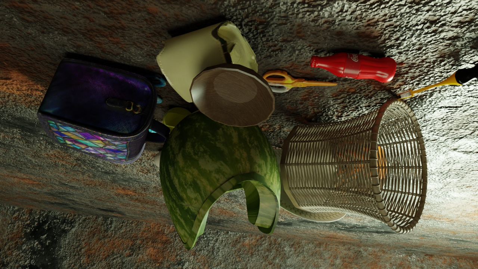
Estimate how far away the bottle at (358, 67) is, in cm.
50.5
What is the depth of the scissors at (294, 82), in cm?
58.7
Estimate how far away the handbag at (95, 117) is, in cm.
66.7
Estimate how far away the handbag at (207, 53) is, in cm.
51.1
